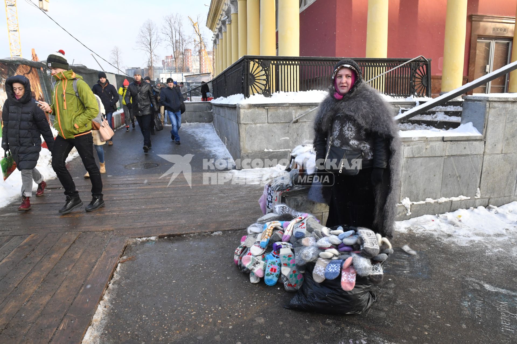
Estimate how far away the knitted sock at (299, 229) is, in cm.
328.9
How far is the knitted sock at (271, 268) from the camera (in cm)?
320.3
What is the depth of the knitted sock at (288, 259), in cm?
317.4
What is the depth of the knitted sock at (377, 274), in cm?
265.6
